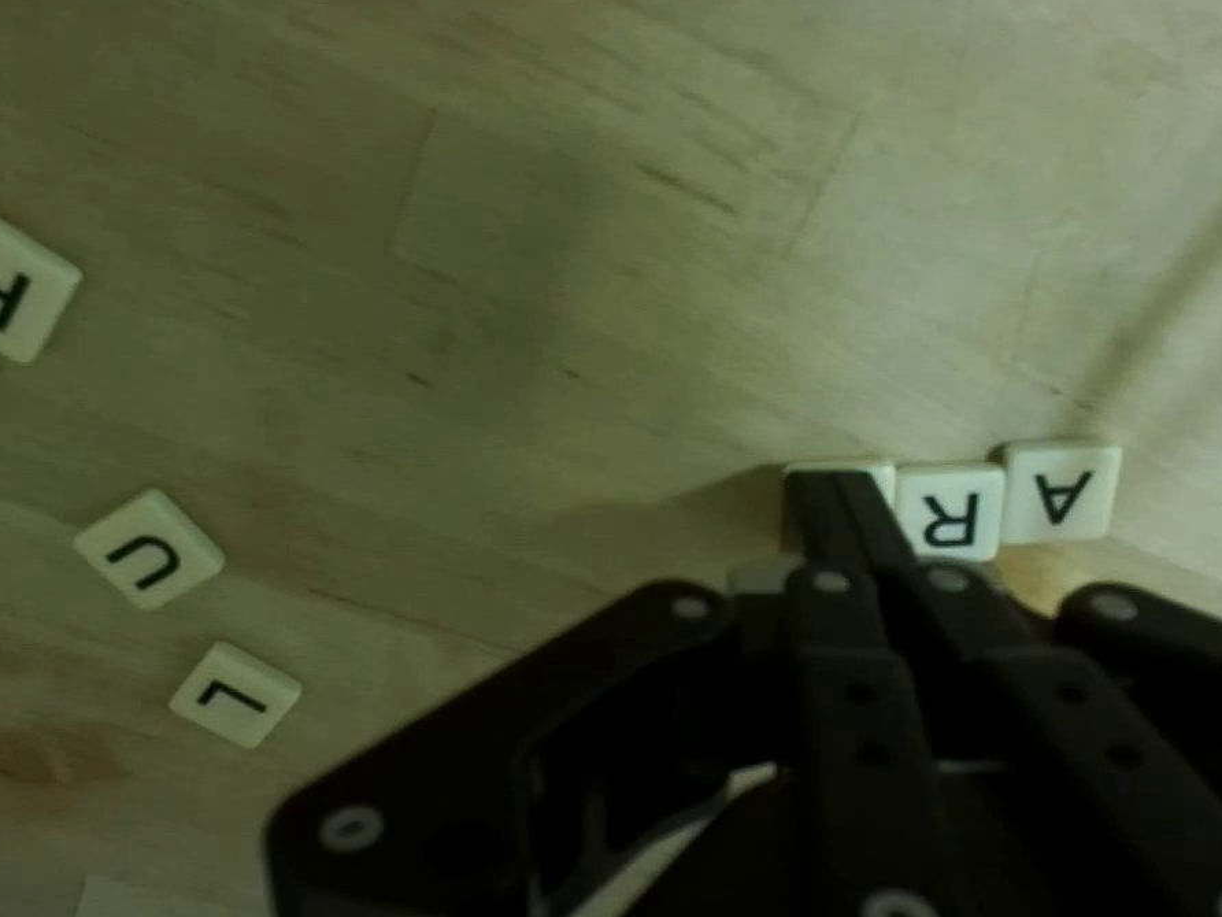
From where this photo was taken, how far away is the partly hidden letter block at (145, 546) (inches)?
6.9 in

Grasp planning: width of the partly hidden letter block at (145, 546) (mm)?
18 mm

